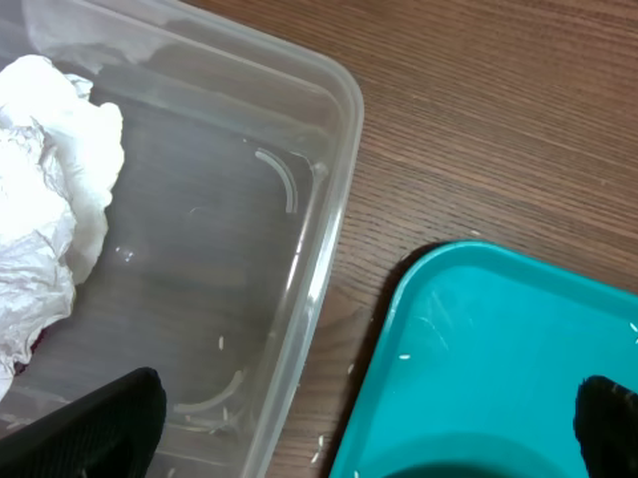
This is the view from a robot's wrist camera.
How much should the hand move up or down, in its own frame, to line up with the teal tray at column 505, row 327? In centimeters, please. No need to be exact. 9 down
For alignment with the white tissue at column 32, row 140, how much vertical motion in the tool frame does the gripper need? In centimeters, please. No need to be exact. 3 up
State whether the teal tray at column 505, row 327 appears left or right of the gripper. right
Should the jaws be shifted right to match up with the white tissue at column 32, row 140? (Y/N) N
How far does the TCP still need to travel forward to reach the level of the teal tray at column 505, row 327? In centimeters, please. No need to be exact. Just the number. 14
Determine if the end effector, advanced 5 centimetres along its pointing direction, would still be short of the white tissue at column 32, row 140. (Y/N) Y
